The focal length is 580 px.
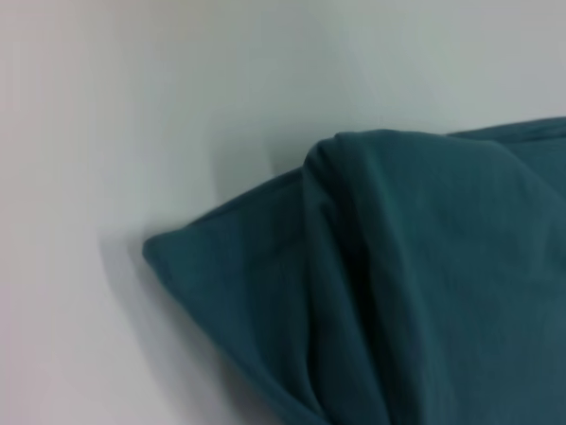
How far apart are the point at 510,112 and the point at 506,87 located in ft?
0.051

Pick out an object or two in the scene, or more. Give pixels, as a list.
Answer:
- blue shirt [420, 294]
- white bench [90, 123]

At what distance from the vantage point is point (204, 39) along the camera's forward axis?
238 mm

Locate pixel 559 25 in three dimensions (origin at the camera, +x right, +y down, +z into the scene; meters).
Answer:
(0.181, -0.123, 0.384)

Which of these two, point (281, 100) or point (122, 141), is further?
point (281, 100)

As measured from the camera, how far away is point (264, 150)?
9.40 inches

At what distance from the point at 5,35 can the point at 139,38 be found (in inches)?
1.88

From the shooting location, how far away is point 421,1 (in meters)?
0.316

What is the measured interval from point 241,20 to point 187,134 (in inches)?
2.44

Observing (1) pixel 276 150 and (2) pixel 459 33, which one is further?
(2) pixel 459 33

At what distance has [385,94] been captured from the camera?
0.281 metres

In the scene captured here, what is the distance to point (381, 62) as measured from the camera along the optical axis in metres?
0.286

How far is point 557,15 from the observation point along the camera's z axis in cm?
38.5

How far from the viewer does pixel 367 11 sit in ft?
0.955

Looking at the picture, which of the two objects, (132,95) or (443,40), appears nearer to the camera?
(132,95)

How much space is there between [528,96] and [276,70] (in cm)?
17.2

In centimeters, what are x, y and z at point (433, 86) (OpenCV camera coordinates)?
(7.7, -6.5, 30.1)

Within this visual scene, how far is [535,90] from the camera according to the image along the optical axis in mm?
348
